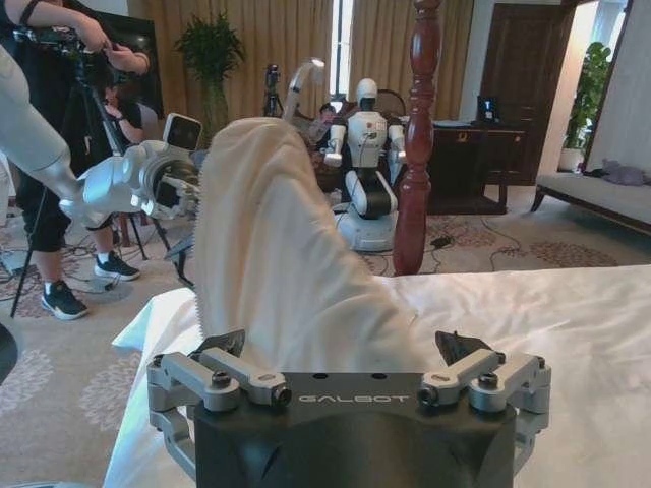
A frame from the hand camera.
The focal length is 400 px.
For point (350, 211) and point (58, 300), whose distance to the camera is larger?
Answer:
point (350, 211)
What is the depth value of point (633, 64) (feet)?
Answer:
11.8 ft
Order point (585, 365) and point (463, 238) by distance to the camera: which is closest?
Answer:
point (585, 365)
What distance is there between point (585, 365) and point (627, 233) (feet)?
Answer:
11.3 ft
